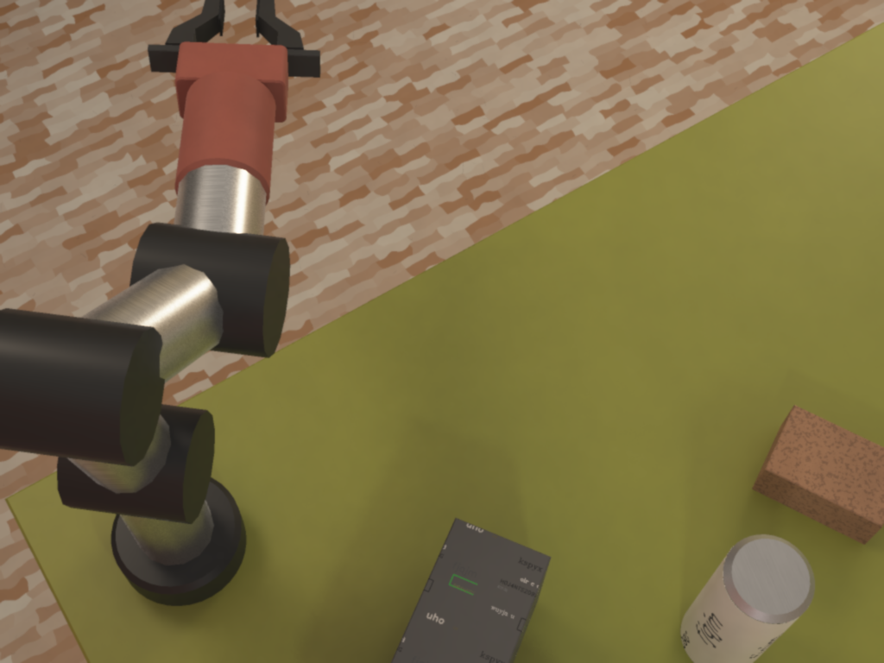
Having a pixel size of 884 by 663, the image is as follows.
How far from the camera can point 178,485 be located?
2.132ft

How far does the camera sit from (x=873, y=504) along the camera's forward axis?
801 mm

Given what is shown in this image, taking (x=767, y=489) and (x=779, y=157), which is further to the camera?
(x=779, y=157)

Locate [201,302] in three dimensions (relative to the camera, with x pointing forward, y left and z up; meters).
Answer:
(0.601, 0.123, 0.015)

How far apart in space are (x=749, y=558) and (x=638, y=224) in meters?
0.354

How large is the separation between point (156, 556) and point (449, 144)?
4.028 ft

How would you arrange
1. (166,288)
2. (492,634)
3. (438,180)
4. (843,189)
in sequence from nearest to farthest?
1. (166,288)
2. (492,634)
3. (843,189)
4. (438,180)

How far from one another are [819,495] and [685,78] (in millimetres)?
1288

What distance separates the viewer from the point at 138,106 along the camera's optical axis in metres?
1.914

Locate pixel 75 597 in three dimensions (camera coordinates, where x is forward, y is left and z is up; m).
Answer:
(0.798, 0.249, -0.181)

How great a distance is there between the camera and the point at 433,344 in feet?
2.951

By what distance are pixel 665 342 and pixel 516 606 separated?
28.5cm

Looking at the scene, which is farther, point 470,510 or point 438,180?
point 438,180

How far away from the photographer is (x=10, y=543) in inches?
60.94

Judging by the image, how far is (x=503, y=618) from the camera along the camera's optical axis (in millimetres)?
700

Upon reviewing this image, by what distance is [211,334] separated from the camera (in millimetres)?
609

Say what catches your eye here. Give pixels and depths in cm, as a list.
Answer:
- box (826, 475): 81.1 cm

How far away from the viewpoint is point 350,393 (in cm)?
87.8
